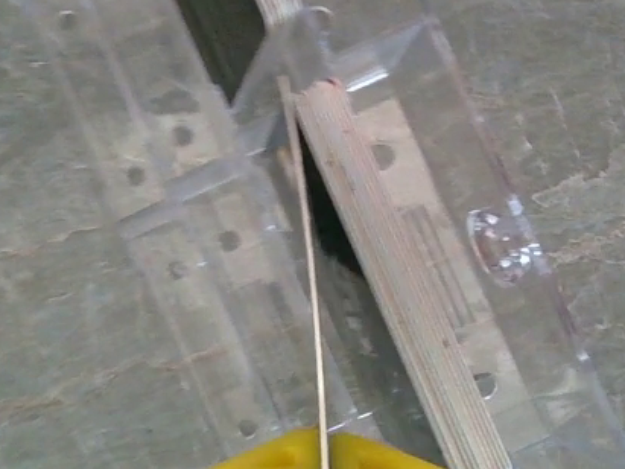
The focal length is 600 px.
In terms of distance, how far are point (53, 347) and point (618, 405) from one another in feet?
0.670

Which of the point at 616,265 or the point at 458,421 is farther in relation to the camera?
the point at 616,265

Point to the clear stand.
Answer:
[145,183]

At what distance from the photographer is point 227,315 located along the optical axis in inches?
8.44

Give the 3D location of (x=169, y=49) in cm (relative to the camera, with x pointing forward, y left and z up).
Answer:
(21.8, 5.2, 6.7)

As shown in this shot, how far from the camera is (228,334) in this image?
8.43 inches

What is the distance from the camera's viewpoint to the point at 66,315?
21.7 centimetres

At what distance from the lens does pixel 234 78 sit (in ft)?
0.466

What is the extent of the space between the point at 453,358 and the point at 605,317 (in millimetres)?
123

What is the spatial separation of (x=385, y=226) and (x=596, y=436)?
0.148 metres

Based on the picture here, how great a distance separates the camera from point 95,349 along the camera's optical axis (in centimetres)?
21.6

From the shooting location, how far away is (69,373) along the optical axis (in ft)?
0.709

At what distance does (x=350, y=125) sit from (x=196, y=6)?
57 millimetres

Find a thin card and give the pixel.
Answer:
[318, 335]

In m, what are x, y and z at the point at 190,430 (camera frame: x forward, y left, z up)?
(0.214, 0.043, -0.070)

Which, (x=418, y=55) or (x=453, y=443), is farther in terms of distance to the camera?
(x=418, y=55)

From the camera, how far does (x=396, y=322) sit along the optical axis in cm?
11.3

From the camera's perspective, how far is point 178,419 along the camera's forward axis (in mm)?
214
